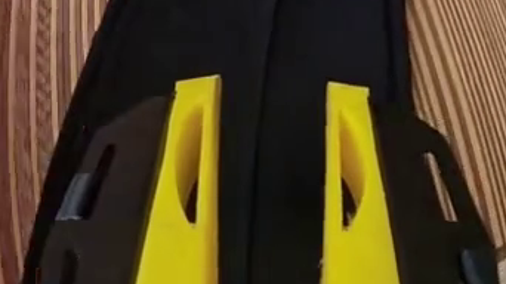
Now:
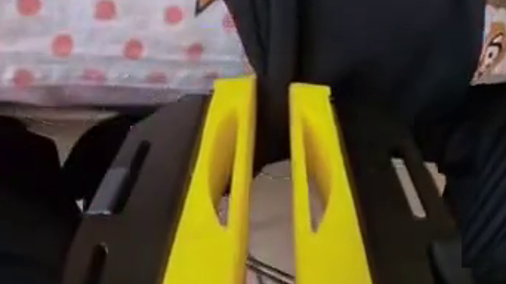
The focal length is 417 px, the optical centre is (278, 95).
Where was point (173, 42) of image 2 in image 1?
out of view
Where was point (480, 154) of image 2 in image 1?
out of view
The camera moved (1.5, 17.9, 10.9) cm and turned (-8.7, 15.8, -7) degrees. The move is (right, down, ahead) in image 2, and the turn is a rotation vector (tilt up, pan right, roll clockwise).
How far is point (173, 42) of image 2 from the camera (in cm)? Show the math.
In image 1: out of view, so can't triangulate
Depth by eye ≈ 19.6 cm
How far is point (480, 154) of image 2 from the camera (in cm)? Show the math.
In image 1: out of view, so can't triangulate
Depth by eye ≈ 55.4 cm
